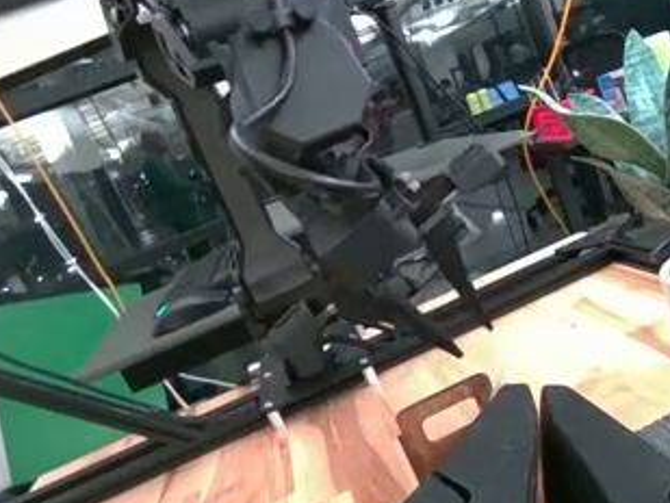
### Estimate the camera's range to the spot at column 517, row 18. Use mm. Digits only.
3607

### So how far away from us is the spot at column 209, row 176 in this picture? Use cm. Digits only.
72.3

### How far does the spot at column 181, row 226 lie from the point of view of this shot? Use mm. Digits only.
3968

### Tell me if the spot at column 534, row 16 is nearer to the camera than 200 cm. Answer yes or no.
no

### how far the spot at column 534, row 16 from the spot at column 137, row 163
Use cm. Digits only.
218.0

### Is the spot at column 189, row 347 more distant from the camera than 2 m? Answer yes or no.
no

